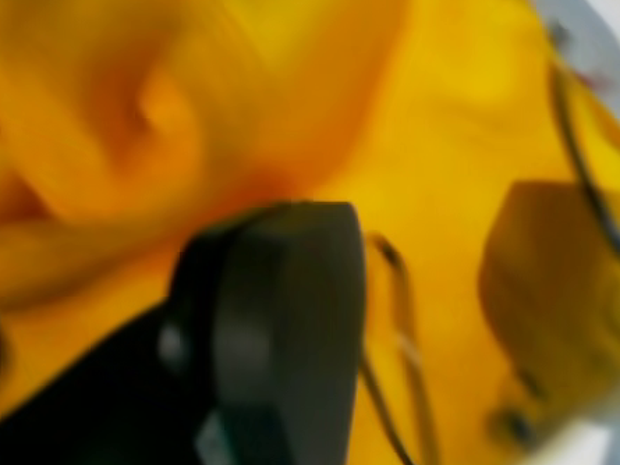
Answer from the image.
**Question:** Please verify whether the lens is less than 40cm from pixel (367, 92).
1. Yes
2. No
**Answer:** 1. Yes

**Question:** Please verify whether the lens is less than 12cm from pixel (619, 288).
1. No
2. Yes
**Answer:** 1. No

**Question:** Please verify whether the lens is less than 10cm from pixel (495, 266).
1. Yes
2. No
**Answer:** 2. No

**Question:** Please verify whether the lens is less than 9cm from pixel (573, 300).
1. No
2. Yes
**Answer:** 1. No

**Question:** Please verify whether the lens is less than 32cm from pixel (485, 231).
1. Yes
2. No
**Answer:** 1. Yes

